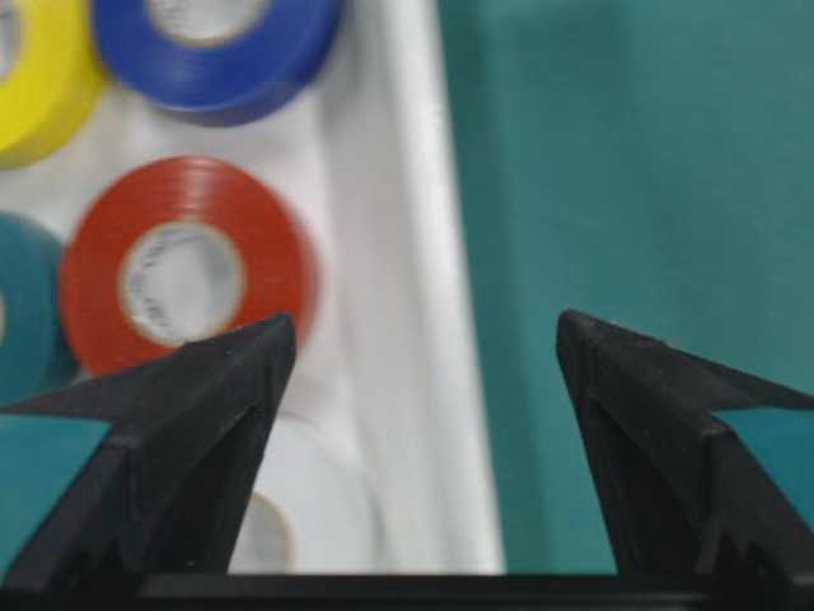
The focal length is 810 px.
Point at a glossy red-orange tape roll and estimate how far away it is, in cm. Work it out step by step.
Pixel: (173, 204)
Edge pixels: (61, 277), (307, 239)
Size in pixels = √((307 - 61)² + (277 - 239)²) = 249 px
Physical size ≈ 7.3 cm
Distance from the camera = focal length · physical size / size in pixels = 810 · 7.3 / 249 = 23.7 cm
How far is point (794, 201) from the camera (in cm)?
22.5
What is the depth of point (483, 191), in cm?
23.9
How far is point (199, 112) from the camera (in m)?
0.232
